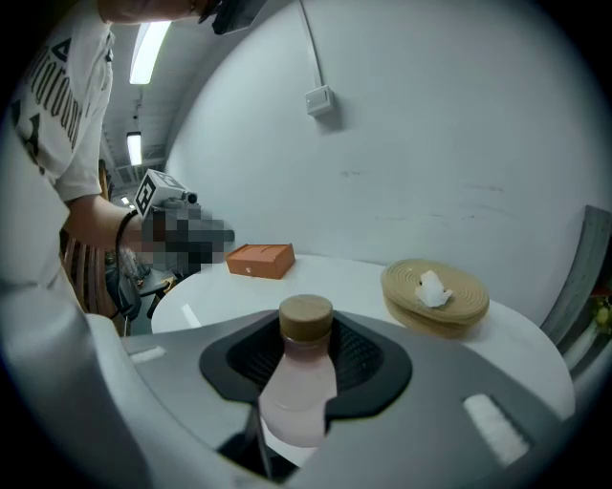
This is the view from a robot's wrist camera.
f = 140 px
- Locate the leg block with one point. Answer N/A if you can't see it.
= N/A
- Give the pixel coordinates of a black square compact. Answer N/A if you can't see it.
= N/A
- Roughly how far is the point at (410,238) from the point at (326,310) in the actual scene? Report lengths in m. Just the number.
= 0.456
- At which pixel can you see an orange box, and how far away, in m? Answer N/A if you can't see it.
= (260,261), 0.475 m
